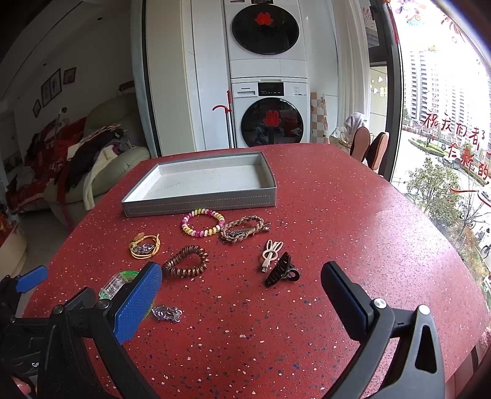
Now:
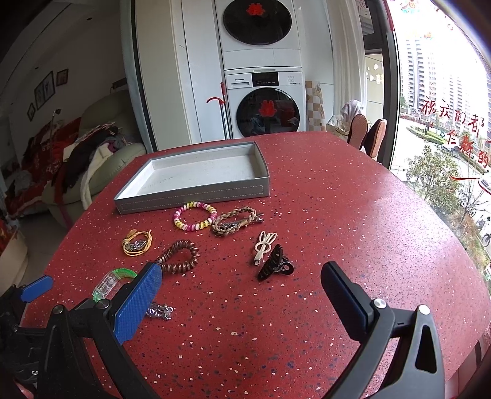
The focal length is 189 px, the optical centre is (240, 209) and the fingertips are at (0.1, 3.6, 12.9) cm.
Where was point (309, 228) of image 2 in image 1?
[313, 238]
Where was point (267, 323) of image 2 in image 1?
[274, 326]
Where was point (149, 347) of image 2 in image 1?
[157, 349]
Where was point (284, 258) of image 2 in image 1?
[291, 266]
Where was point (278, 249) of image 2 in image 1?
[285, 256]
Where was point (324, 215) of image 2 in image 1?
[327, 226]
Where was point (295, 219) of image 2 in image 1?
[300, 229]
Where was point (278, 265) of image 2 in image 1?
[285, 272]
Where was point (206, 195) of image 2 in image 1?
[214, 202]
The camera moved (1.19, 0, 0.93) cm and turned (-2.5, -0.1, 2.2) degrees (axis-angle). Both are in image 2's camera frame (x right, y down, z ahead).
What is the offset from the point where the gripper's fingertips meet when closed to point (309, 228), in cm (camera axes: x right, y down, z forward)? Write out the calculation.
Same point in image 1: (313, 238)
Lens distortion: small
Corrected for the turn = (313, 238) rotated by (2.5, 0.1, -2.2) degrees = (314, 227)
Parallax in x = 314 - 309 = 5 px, too small to triangulate
Depth by eye ≈ 24.2 cm
Right of the camera ≈ 9.3 cm
Down from the camera ≈ 2.5 cm
From the fingertips = (right, down, depth) - fingertips = (9.3, 2.5, 24.2) - (0.1, 3.6, 12.9) = (9.2, -1.1, 11.3) cm
Would closing now pinch that exact spot? no
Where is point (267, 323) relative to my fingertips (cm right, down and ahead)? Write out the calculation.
Same point in image 1: (274, 326)
Lens distortion: too large to triangulate
Depth by eye ≈ 14.9 cm
Right of the camera ≈ 2.5 cm
Down from the camera ≈ 10.4 cm
From the fingertips = (right, down, depth) - fingertips = (2.5, 10.4, 14.9) - (0.1, 3.6, 12.9) = (2.4, 6.8, 2.0) cm
Would closing now pinch that exact spot? no
